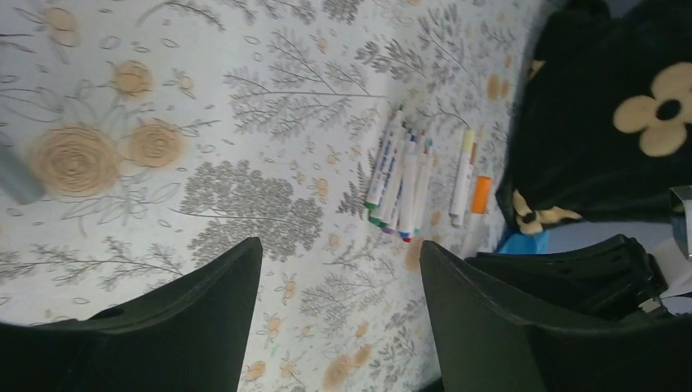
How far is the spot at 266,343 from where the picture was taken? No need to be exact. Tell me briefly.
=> Roughly 312 mm from the viewpoint.
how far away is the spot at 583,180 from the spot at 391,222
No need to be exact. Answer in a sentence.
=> I'd say 330 mm.
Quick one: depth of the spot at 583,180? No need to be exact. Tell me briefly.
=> About 512 mm from the camera.
